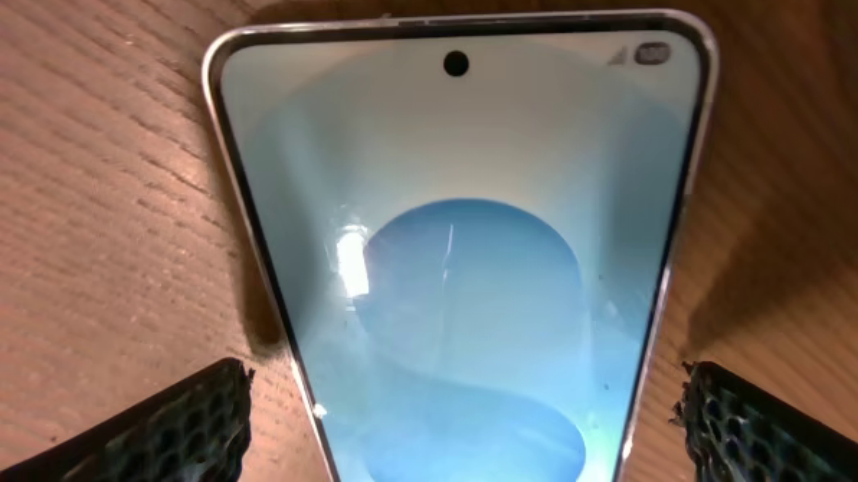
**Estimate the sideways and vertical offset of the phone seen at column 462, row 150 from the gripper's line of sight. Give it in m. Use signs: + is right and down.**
(0.001, -0.049)

